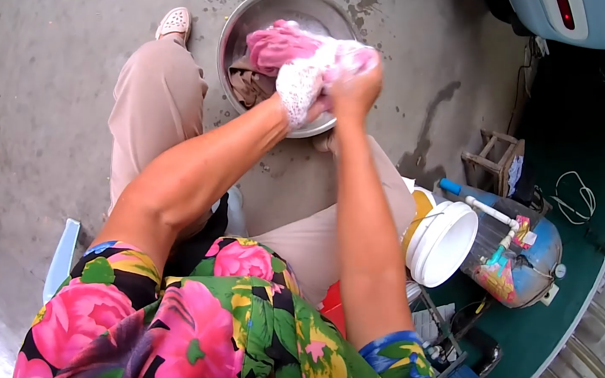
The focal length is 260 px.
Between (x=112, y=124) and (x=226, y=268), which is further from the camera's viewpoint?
(x=226, y=268)

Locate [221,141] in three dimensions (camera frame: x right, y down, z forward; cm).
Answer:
(-8.7, -5.1, 26.8)

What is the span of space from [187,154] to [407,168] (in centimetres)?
94.5

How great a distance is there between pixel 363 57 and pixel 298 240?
0.34 meters

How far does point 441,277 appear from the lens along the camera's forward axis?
0.79m

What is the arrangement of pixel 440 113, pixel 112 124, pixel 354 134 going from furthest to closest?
pixel 440 113
pixel 354 134
pixel 112 124

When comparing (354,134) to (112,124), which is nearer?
(112,124)

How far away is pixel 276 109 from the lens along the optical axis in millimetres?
295

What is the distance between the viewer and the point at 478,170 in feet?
3.98

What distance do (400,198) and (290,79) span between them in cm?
29.4

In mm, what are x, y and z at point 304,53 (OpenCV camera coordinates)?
(5, -178, 312)

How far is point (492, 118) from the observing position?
122.6cm

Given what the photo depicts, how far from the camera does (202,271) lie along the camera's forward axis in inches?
12.07

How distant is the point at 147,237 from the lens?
0.646ft

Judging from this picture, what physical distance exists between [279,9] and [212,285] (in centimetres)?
68.1

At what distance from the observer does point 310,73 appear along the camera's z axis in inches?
11.55

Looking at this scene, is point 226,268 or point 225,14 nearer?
point 226,268

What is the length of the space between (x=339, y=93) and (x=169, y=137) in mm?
206

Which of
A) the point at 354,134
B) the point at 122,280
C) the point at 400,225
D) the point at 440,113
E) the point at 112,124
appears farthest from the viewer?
the point at 440,113

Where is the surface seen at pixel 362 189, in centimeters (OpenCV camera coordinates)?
(7.4, 0.1, 31.7)

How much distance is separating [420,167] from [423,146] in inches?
3.61

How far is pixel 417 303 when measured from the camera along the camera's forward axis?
4.064 ft

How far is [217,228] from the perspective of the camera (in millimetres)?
384
